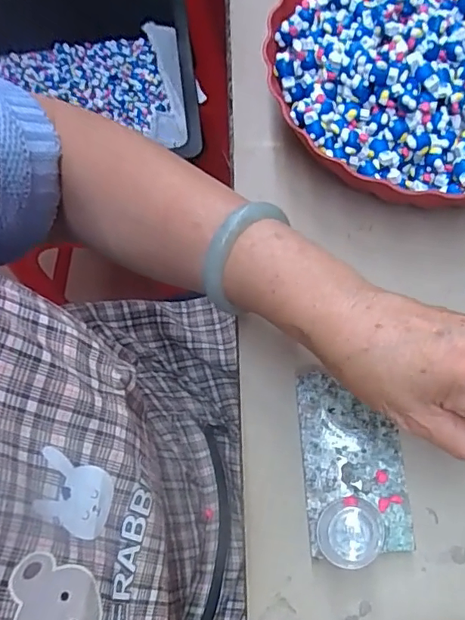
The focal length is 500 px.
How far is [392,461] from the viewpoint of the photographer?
27.8cm

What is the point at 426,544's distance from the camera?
0.886 feet

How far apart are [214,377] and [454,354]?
0.297 metres

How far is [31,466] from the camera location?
208 millimetres

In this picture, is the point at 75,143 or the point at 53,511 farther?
the point at 75,143

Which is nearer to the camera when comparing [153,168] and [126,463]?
[126,463]

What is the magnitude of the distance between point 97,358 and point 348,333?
0.124m

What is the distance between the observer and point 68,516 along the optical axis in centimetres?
20.9

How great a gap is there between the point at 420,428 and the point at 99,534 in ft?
0.506

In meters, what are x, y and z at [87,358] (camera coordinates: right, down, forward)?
(-0.067, 0.027, 0.254)

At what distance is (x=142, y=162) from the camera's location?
1.023ft

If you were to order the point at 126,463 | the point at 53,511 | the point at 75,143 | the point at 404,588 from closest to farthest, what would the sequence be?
the point at 53,511 < the point at 126,463 < the point at 404,588 < the point at 75,143

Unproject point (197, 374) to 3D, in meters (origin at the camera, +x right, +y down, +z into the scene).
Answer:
(-0.028, 0.066, 0.473)

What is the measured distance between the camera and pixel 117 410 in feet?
0.806

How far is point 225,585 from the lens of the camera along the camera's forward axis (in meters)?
0.349

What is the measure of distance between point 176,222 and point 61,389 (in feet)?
0.365

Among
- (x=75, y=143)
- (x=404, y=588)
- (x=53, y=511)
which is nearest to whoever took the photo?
(x=53, y=511)

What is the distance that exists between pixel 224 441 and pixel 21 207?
0.778 feet

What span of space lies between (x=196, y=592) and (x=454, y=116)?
383 millimetres

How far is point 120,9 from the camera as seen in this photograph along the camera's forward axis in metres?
0.863

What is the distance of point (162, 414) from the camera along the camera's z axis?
0.393 m

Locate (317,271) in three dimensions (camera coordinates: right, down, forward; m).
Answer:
(0.045, -0.017, 0.255)

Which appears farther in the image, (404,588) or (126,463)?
(404,588)
